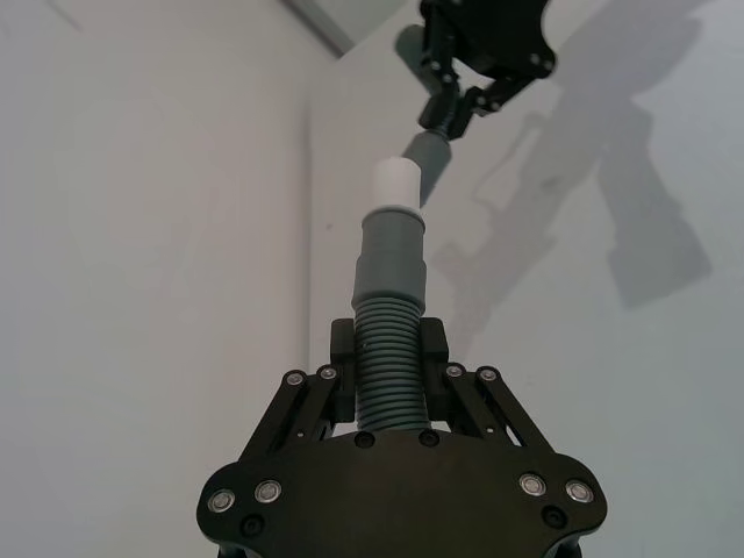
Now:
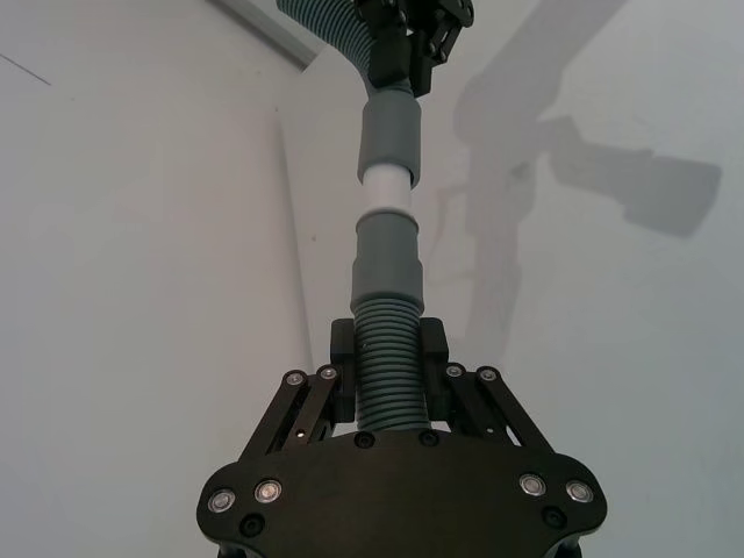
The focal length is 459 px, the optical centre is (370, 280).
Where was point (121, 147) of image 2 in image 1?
[147, 108]
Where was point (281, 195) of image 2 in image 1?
[302, 181]
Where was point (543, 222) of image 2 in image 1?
[571, 238]
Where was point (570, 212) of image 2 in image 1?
[601, 231]
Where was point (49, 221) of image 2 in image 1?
[63, 173]
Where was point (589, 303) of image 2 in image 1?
[612, 329]
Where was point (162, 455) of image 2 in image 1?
[146, 427]
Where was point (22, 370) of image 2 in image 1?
[15, 320]
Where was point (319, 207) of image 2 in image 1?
[338, 197]
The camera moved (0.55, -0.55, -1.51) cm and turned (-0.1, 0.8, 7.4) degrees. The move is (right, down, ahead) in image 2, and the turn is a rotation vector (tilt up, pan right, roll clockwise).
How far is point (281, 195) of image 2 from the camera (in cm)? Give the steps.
In image 1: (302, 181)
Lens distortion: small
Corrected for the turn = (302, 181) rotated by (0.1, -0.8, -7.4) degrees = (283, 190)
Parallax in y = 190 - 195 = -5 px, too small to triangulate
Depth ≈ 67.5 cm
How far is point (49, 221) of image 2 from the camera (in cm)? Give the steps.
In image 1: (63, 173)
Lens distortion: small
Corrected for the turn = (63, 173) rotated by (0.1, -0.8, -7.4) degrees = (42, 212)
Parallax in y = 212 - 221 = -9 px, too small to triangulate
Depth ≈ 39.1 cm
